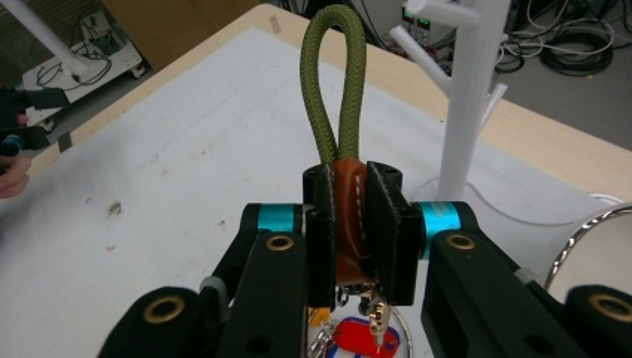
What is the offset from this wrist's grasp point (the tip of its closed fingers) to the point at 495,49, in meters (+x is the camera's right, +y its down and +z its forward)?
(0.075, -0.067, 0.038)

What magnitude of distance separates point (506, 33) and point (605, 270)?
1437mm

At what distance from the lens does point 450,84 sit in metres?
0.179

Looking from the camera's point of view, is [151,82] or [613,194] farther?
[151,82]

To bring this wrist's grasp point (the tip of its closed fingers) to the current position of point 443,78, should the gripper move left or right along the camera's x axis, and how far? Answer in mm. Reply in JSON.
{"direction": "right", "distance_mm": 66}

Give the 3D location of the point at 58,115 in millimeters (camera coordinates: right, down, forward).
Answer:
(-1443, -353, 1804)

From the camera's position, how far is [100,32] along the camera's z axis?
1.826 m

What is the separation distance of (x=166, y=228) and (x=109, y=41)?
6.577 feet

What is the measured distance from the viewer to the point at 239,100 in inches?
18.08

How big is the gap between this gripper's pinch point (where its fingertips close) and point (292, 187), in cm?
24.2

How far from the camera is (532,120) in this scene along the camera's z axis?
34.8 centimetres

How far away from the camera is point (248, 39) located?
21.56 inches

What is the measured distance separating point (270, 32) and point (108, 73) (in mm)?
1625

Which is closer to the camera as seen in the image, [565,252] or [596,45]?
[565,252]

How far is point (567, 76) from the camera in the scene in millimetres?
1147

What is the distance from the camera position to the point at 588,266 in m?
0.190

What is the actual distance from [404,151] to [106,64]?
205.8 cm

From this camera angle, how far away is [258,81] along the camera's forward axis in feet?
1.555

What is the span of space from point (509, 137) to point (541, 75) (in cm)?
110.0

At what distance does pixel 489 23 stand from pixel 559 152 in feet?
0.819

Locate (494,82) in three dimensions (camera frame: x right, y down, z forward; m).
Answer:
(0.673, -0.361, 1.216)

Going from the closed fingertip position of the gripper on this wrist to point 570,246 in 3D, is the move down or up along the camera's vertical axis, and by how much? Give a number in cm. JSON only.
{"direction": "down", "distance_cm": 3.0}

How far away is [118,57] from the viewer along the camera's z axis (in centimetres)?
185.0

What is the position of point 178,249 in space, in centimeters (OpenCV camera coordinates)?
(-14.5, 7.5, 34.1)

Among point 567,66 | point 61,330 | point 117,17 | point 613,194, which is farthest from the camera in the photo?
point 117,17

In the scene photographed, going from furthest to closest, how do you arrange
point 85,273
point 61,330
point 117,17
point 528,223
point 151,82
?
point 117,17
point 151,82
point 85,273
point 61,330
point 528,223

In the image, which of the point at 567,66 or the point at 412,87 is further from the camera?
the point at 567,66
